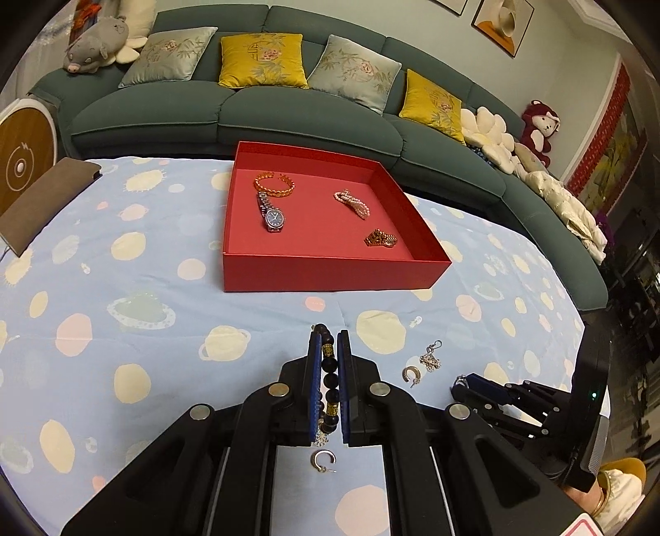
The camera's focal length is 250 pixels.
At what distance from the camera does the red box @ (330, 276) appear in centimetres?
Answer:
Roughly 23.6 cm
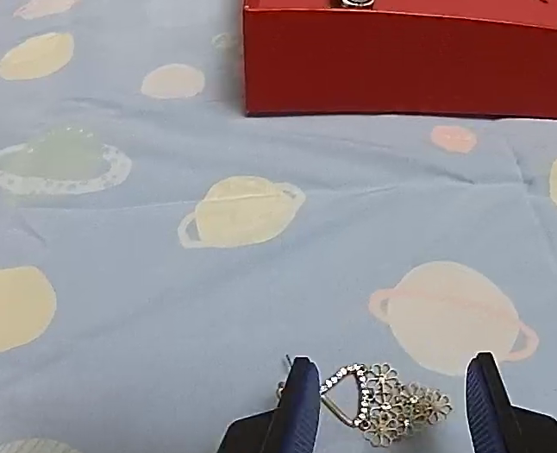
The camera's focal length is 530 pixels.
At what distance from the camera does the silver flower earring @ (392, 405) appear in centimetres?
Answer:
Roughly 14.2 cm
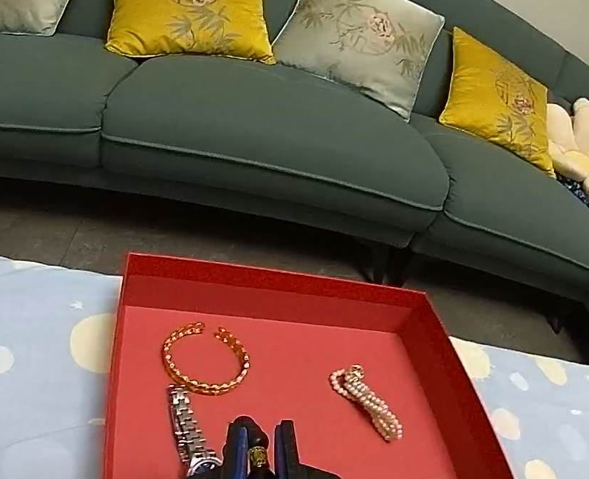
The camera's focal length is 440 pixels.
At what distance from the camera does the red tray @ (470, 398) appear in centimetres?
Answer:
Roughly 28.1 cm
